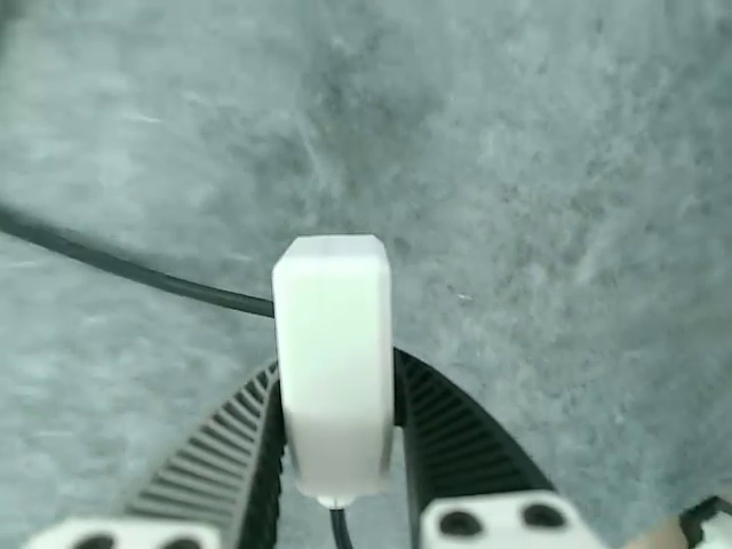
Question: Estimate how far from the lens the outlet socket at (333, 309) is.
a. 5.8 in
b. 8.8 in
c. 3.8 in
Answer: c

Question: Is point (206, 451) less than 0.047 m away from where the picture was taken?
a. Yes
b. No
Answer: b

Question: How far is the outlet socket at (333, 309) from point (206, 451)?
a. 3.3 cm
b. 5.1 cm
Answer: a

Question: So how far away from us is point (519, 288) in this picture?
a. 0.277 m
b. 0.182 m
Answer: b

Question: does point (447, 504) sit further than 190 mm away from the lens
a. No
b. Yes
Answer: a

